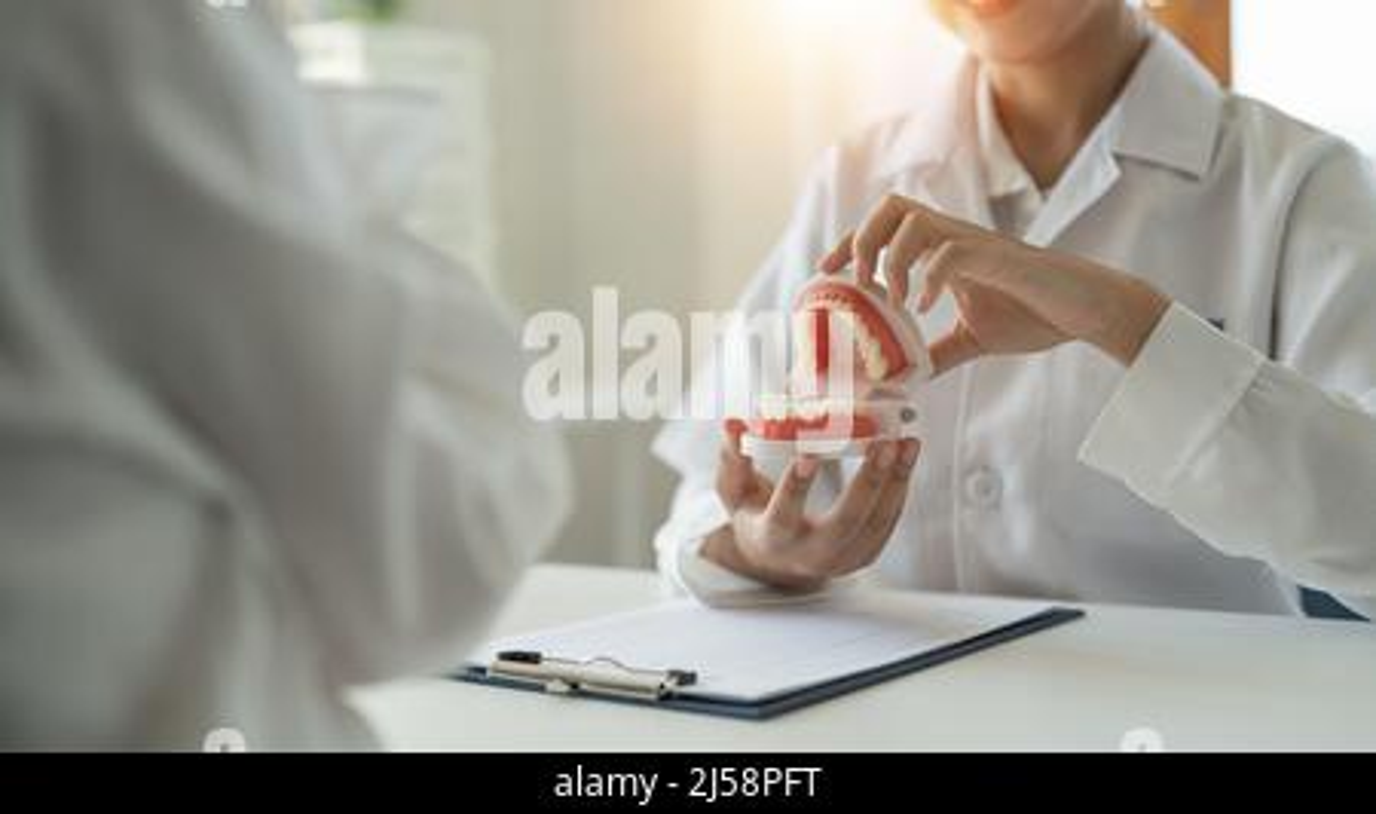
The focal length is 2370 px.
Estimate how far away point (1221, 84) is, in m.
1.374
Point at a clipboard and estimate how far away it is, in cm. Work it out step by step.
Position in the image: (713, 705)
Edges: (463, 680), (1080, 613)
Apparent span = √((1080 - 463)² + (680 - 613)²) = 621 px
Actual span ≈ 28.0 cm
Distance from the camera = focal length × actual span / apparent span = 2370 × 28.0 / 621 = 106.9 cm
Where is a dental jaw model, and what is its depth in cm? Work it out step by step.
Position in the image: (842, 377)
Edges: (790, 454), (891, 307)
Apparent span = √((891 - 790)² + (454 - 307)²) = 178 px
Actual span ≈ 8.8 cm
Distance from the camera = focal length × actual span / apparent span = 2370 × 8.8 / 178 = 117.2 cm
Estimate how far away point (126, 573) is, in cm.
75.1
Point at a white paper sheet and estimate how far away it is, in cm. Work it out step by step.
Position in the image: (769, 641)
Edges: (475, 659), (1025, 616)
Apparent span = √((1025 - 475)² + (659 - 616)²) = 552 px
Actual span ≈ 27.1 cm
Distance from the camera = focal length × actual span / apparent span = 2370 × 27.1 / 552 = 116.4 cm
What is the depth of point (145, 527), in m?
0.753
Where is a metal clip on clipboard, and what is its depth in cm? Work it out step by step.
Position in the image: (588, 677)
Edges: (487, 668), (692, 683)
Apparent span = √((692 - 487)² + (683 - 668)²) = 206 px
Actual span ≈ 9.3 cm
Distance from the camera = focal length × actual span / apparent span = 2370 × 9.3 / 206 = 107.0 cm
